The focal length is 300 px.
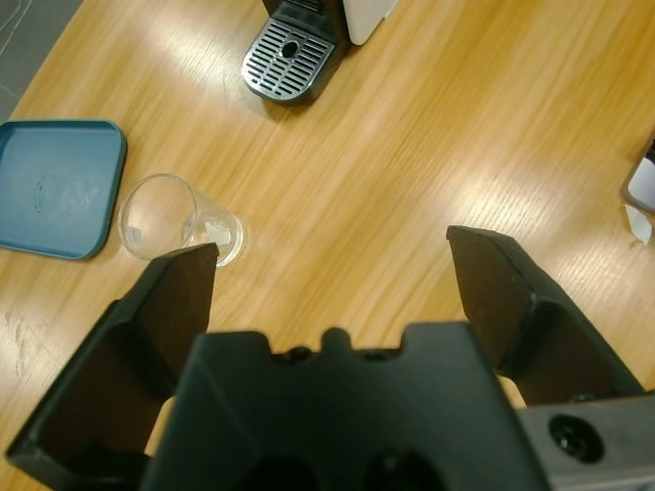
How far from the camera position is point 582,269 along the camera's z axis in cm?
25.2

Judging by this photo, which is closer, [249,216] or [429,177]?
[429,177]

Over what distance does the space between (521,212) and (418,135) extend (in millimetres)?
118

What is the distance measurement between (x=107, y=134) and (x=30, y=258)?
0.184 m

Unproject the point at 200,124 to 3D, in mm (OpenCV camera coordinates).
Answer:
(-152, -160, 345)

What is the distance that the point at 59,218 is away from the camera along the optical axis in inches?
14.46

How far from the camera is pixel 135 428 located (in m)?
0.075

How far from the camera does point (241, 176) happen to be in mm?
327

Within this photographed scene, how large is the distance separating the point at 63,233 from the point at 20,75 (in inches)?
79.64

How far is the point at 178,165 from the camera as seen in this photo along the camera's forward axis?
1.129 feet

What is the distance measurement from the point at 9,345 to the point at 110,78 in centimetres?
35.8

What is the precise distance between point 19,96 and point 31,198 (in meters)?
1.850

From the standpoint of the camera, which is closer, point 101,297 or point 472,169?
point 472,169

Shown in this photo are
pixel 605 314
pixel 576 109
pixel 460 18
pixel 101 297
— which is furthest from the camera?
pixel 101 297

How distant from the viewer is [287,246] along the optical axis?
1.008 feet

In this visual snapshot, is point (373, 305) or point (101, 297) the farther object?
point (101, 297)

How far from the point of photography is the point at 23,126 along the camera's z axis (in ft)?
1.301

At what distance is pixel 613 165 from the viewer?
0.838ft

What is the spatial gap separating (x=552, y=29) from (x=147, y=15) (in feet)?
1.528

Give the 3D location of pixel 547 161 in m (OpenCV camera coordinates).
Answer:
(0.188, -0.092, 0.267)

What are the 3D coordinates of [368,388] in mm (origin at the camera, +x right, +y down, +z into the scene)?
(6, 20, 49)

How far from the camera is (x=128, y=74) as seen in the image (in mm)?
375

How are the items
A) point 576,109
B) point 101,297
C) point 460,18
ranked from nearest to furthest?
point 576,109
point 460,18
point 101,297
